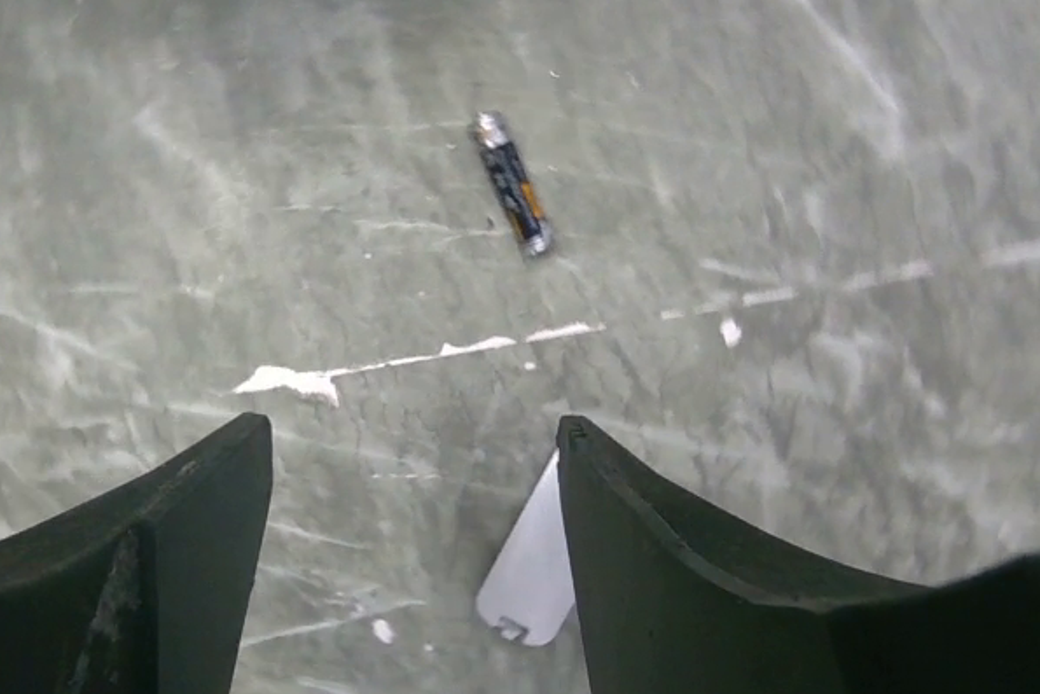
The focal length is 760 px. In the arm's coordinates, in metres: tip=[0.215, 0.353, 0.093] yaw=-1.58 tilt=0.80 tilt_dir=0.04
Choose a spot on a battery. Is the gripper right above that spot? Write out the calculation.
Battery: at (488, 128)
Spot straight below the gripper: (435, 380)
Gap right in the image ≈ 0.016 m
Gap up in the image ≈ 0.073 m
Image right, in the arm's axes = (cos(yaw), sin(yaw)) = (cos(-1.58), sin(-1.58)) = (-0.009, -1.000)
Image up, in the arm's axes = (-sin(yaw), cos(yaw)) = (1.000, -0.009)
Move = gap right × image right + gap up × image up = 0.016 × (-0.009, -1.000) + 0.073 × (1.000, -0.009) = (0.073, -0.017) m
Goal = tip + move = (0.215, 0.353) + (0.073, -0.017) = (0.288, 0.336) m
Length of the move = √(0.073² + (-0.017)²) = 0.075 m
Lined up (within 0.02 m)? 0.075 ≥ 0.02, so no
